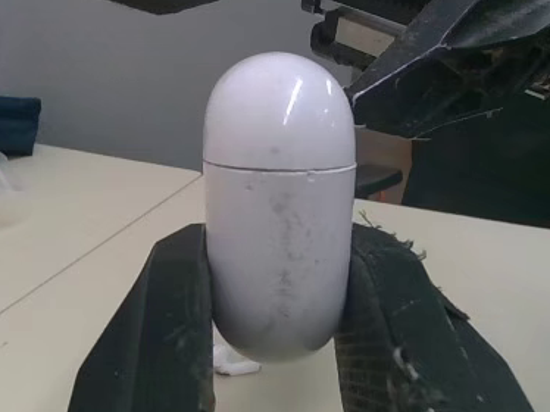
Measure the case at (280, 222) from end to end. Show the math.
Real size ≈ 4.3 cm
Edges: (280, 52), (280, 359)
Size in the image = 359 − 52 = 307 px
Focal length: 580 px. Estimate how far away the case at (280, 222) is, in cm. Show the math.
Distance from the camera = focal length × real size / size in the image = 580 × 4.3 / 307 = 8.1 cm
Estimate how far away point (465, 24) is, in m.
0.110
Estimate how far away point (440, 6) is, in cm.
11.2
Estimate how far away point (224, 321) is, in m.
0.082
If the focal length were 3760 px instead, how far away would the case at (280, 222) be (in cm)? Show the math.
Distance from the camera = focal length × real size / size in the image = 3760 × 4.3 / 307 = 52.7 cm
